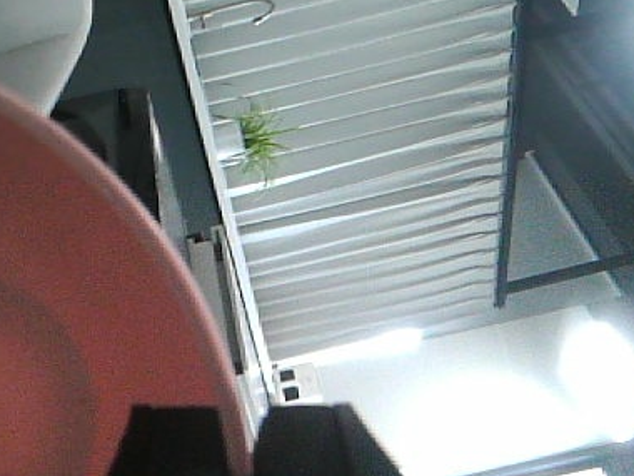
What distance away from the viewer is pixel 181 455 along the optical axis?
106 millimetres

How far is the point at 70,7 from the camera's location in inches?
40.33

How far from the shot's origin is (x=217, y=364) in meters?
0.120

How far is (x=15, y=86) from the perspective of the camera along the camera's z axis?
100.1 centimetres

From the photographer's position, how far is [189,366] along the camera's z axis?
0.497 feet

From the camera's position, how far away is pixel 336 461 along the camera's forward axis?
0.108 m

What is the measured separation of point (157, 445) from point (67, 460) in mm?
70

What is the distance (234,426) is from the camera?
11.3cm

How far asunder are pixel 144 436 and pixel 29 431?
2.76 inches

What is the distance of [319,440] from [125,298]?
5.8 cm

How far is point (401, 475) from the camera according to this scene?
0.102m

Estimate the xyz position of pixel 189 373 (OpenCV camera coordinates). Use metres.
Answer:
(-0.024, 0.025, 0.152)

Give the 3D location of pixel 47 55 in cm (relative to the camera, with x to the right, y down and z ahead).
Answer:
(-34.2, -23.2, 102.1)

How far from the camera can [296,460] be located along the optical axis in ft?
0.354

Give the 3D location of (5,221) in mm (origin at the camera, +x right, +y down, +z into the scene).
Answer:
(-60, -3, 153)

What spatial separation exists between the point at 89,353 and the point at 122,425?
1.6 centimetres
